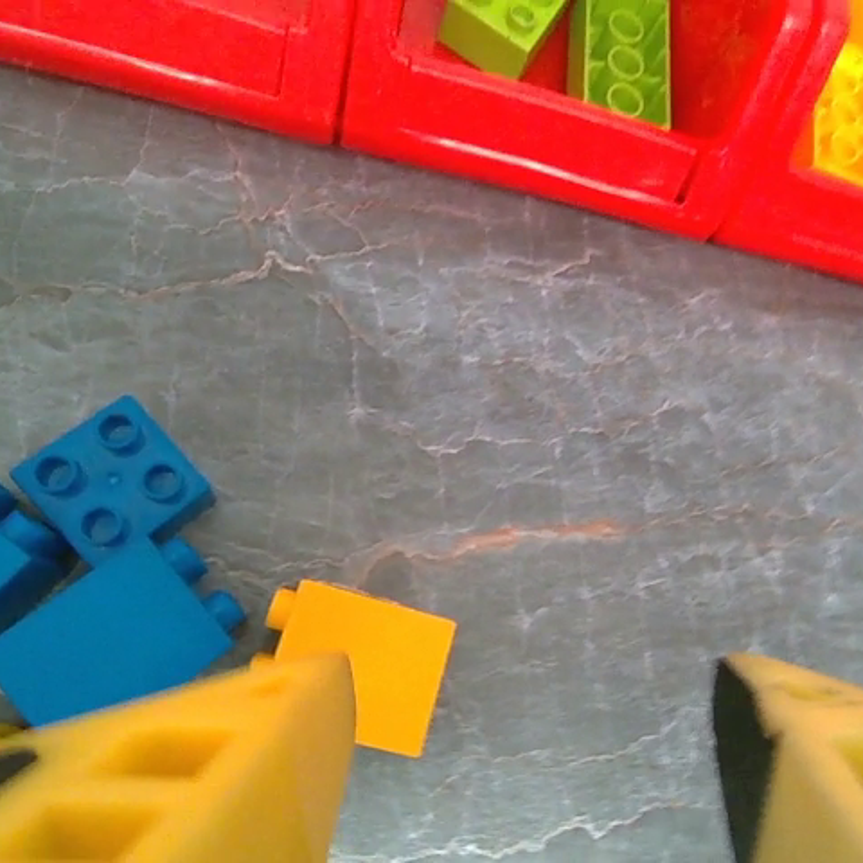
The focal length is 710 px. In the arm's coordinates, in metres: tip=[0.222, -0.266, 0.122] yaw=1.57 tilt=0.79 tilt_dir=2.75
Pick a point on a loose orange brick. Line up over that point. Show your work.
Loose orange brick: pixel (374, 666)
Where the gripper would land: (411, 666)
Error right in the image ≈ -0.008 m
Error up in the image ≈ 0.000 m
Image right, in the arm's axes = (cos(yaw), sin(yaw)) = (cos(1.57), sin(1.57)) = (0.001, 1.000)
Image up, in the arm's axes = (-sin(yaw), cos(yaw)) = (-1.000, 0.001)
Move = error right * image right + error up * image up = -0.008 * (0.001, 1.000) + 0.000 * (-1.000, 0.001) = (0.000, -0.008) m
Goal = tip + move = (0.222, -0.266) + (0.000, -0.008) = (0.222, -0.274) m
Distance to move = sqrt(0.000^2 + (-0.008)^2) = 0.008 m
Lined up to begin with (within 0.02 m)? 0.008 < 0.02, so yes
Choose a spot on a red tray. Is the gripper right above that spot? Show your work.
Red tray: pixel (527, 153)
Where the gripper would land: (411, 666)
Error right in the image ≈ 0.029 m
Error up in the image ≈ 0.142 m
Image right, in the arm's axes = (cos(yaw), sin(yaw)) = (cos(1.57), sin(1.57)) = (0.001, 1.000)
Image up, in the arm's axes = (-sin(yaw), cos(yaw)) = (-1.000, 0.001)
Move = error right * image right + error up * image up = 0.029 * (0.001, 1.000) + 0.142 * (-1.000, 0.001) = (-0.142, 0.029) m
Goal = tip + move = (0.222, -0.266) + (-0.142, 0.029) = (0.080, -0.237) m
Distance to move = sqrt((-0.142)^2 + 0.029^2) = 0.145 m
Lined up (within 0.02 m)? 0.145 >= 0.02, so no
